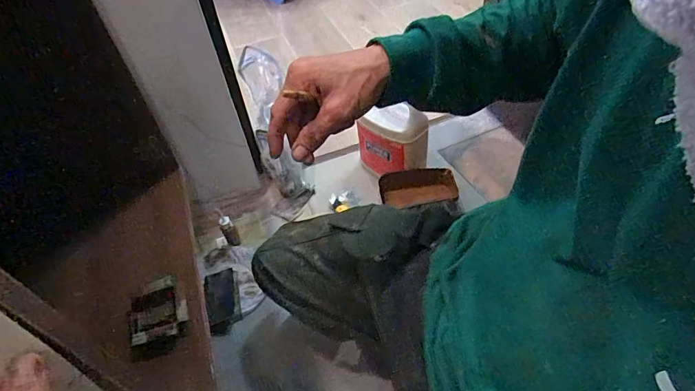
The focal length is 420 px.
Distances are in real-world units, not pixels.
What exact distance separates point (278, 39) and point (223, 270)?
106.6cm

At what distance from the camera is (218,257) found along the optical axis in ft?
3.20

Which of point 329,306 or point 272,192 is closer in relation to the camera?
point 329,306

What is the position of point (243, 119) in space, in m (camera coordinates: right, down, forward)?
(-0.248, -0.182, 1.014)

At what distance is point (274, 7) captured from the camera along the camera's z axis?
1.94 metres

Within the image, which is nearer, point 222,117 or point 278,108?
point 278,108

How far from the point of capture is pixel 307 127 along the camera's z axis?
0.40 m

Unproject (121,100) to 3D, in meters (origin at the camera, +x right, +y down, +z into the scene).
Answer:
(-0.417, -0.174, 0.780)

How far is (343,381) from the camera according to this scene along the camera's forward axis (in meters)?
0.79

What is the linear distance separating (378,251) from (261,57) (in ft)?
2.34

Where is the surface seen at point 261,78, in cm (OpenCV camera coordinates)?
(-23.0, -31.1, 112.8)

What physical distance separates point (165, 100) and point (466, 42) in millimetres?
651

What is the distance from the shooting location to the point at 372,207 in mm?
647

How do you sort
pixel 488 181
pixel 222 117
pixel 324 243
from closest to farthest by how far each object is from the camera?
1. pixel 324 243
2. pixel 222 117
3. pixel 488 181

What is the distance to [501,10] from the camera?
418 mm

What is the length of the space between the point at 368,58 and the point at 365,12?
161.5cm

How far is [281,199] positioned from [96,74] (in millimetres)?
498

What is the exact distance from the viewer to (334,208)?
1.05 m

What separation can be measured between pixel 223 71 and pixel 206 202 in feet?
1.06

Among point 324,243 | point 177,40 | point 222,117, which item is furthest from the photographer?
point 222,117

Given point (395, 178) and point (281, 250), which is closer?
point (281, 250)

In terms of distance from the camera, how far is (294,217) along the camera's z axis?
3.563 ft

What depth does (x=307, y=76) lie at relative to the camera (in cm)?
37.9
